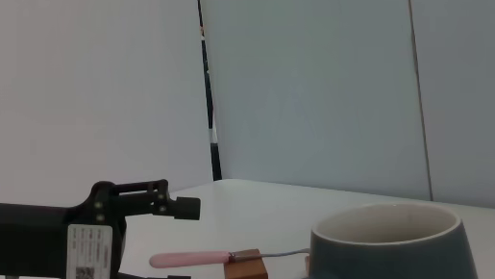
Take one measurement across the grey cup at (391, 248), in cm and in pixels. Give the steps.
Actual span ≈ 7.6 cm
Edges: (311, 248), (469, 248)
Span in the image = 469 − 311 = 158 px
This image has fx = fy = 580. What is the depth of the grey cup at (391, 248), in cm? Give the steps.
Depth = focal length × actual span / span in the image = 580 × 7.6 / 158 = 27.9 cm
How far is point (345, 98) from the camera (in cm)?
76.7
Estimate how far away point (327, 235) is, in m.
0.305
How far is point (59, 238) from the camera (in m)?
0.358
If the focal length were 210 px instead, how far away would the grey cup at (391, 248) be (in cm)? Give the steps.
Depth = focal length × actual span / span in the image = 210 × 7.6 / 158 = 10.1 cm
